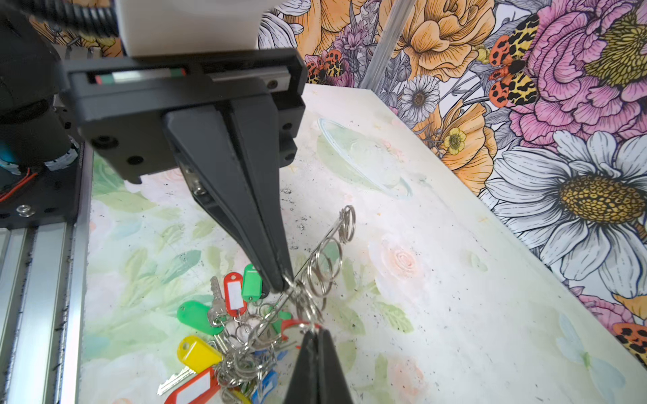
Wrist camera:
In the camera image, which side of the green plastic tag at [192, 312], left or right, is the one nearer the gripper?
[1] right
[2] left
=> 1
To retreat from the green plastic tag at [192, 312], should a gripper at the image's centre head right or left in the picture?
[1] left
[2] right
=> 2
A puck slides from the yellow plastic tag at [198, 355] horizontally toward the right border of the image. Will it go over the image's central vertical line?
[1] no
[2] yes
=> 2
